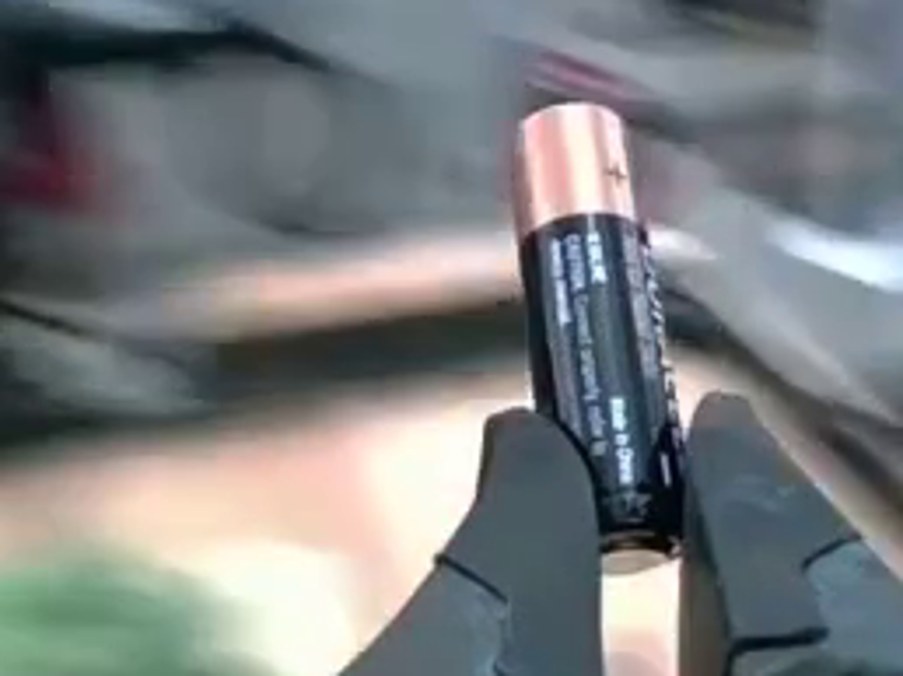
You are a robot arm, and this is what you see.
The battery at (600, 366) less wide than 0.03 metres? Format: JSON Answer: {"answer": true}
